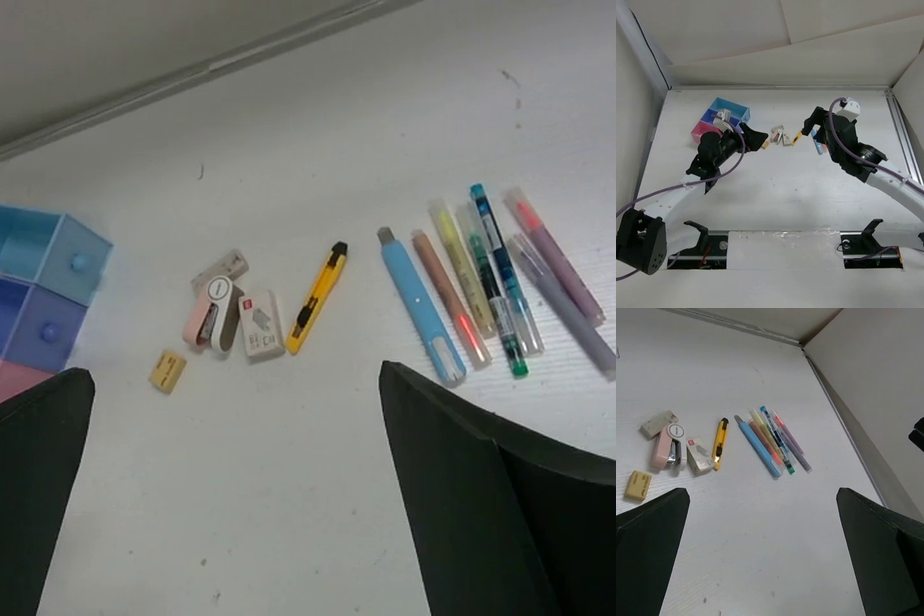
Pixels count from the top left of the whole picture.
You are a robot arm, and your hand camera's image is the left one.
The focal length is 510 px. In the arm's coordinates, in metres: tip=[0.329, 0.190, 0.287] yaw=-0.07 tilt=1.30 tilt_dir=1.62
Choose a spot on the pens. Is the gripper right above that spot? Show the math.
Pens: at (420, 310)
Going straight down, the gripper lands at: (390, 466)
Offset right in the image ≈ 0.037 m
Offset up in the image ≈ 0.113 m
Image right, in the arm's axes = (cos(yaw), sin(yaw)) = (cos(-0.07), sin(-0.07)) = (0.998, -0.070)
Image up, in the arm's axes = (-sin(yaw), cos(yaw)) = (0.070, 0.998)
Move = offset right * image right + offset up * image up = 0.037 * (0.998, -0.070) + 0.113 * (0.070, 0.998) = (0.045, 0.110) m
New position = tip + move = (0.329, 0.190) + (0.045, 0.110) = (0.374, 0.300) m
Length of the move = sqrt(0.045^2 + 0.110^2) = 0.119 m
Lined up (within 0.02 m)? 0.119 >= 0.02, so no
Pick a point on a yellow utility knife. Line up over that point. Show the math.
Yellow utility knife: at (314, 299)
Going straight down, the gripper lands at: (390, 466)
Offset right in the image ≈ -0.046 m
Offset up in the image ≈ 0.138 m
Image right, in the arm's axes = (cos(yaw), sin(yaw)) = (cos(-0.07), sin(-0.07)) = (0.998, -0.070)
Image up, in the arm's axes = (-sin(yaw), cos(yaw)) = (0.070, 0.998)
Move = offset right * image right + offset up * image up = -0.046 * (0.998, -0.070) + 0.138 * (0.070, 0.998) = (-0.036, 0.141) m
New position = tip + move = (0.329, 0.190) + (-0.036, 0.141) = (0.293, 0.331) m
Length of the move = sqrt((-0.036)^2 + 0.141^2) = 0.146 m
Lined up before moving (within 0.02 m)? 0.146 >= 0.02, so no
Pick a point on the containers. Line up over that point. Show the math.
Containers: at (33, 322)
Going straight down, the gripper lands at: (390, 466)
Offset right in the image ≈ -0.305 m
Offset up in the image ≈ 0.140 m
Image right, in the arm's axes = (cos(yaw), sin(yaw)) = (cos(-0.07), sin(-0.07)) = (0.998, -0.070)
Image up, in the arm's axes = (-sin(yaw), cos(yaw)) = (0.070, 0.998)
Move = offset right * image right + offset up * image up = -0.305 * (0.998, -0.070) + 0.140 * (0.070, 0.998) = (-0.295, 0.161) m
New position = tip + move = (0.329, 0.190) + (-0.295, 0.161) = (0.034, 0.351) m
Length of the move = sqrt((-0.295)^2 + 0.161^2) = 0.336 m
Lined up before moving (within 0.02 m)? 0.336 >= 0.02, so no
